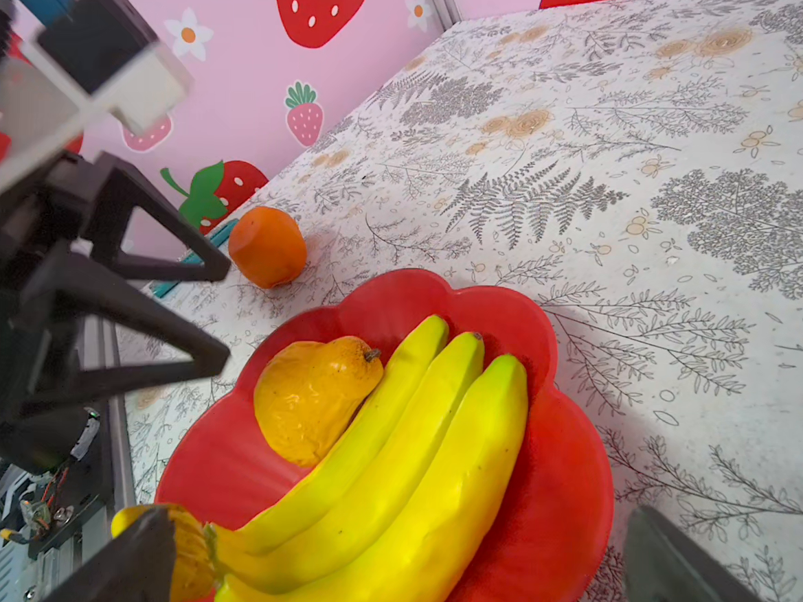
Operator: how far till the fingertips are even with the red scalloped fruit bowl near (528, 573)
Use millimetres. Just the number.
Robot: 50
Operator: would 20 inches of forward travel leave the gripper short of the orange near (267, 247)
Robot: no
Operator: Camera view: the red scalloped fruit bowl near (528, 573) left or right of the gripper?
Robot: right
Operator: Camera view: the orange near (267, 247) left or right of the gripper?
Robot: left
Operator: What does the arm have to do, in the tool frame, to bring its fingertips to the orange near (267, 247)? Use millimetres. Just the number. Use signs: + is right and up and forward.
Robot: (-130, -88, 346)
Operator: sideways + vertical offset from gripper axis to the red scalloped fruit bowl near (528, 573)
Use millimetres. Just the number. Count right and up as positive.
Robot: (49, -89)
